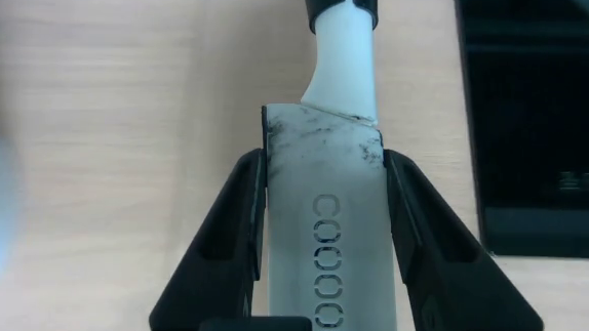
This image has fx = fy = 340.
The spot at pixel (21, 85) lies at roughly 27.2 cm from the camera.
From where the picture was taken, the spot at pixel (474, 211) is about 23.0 cm away.
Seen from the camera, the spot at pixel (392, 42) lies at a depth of 27.4 cm.
